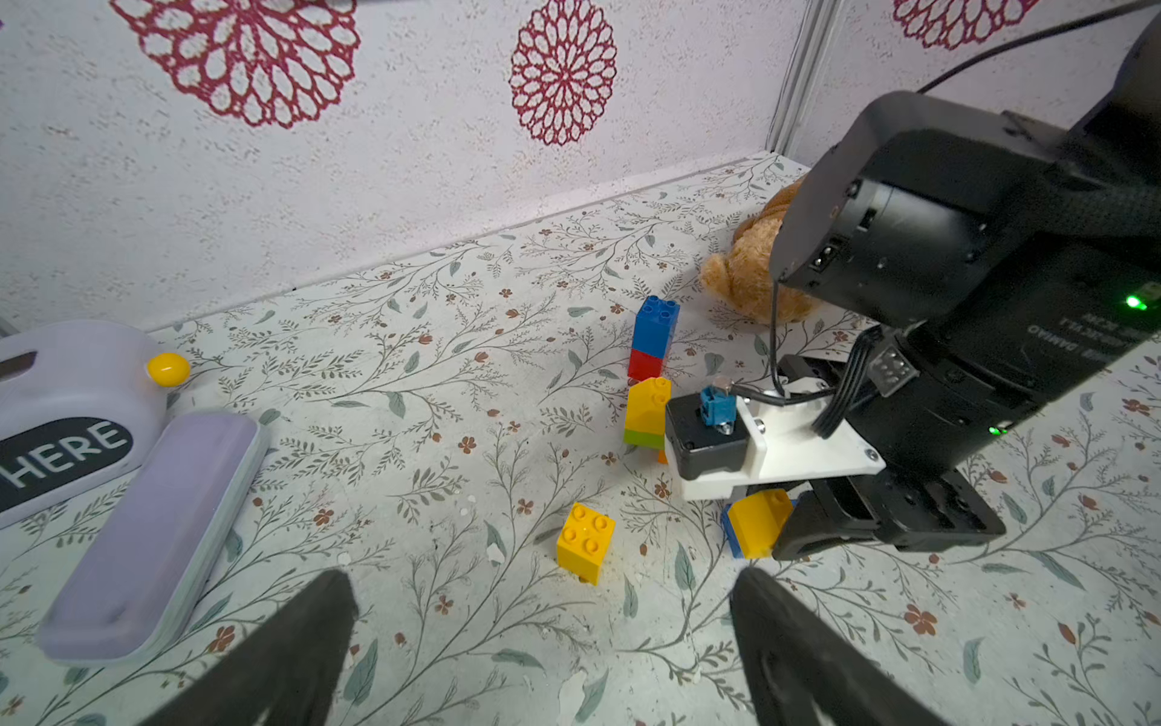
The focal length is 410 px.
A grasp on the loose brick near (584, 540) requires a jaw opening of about 3.2 centimetres.
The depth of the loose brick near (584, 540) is 27.1 centimetres.
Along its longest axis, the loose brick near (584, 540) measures 4.5 centimetres.
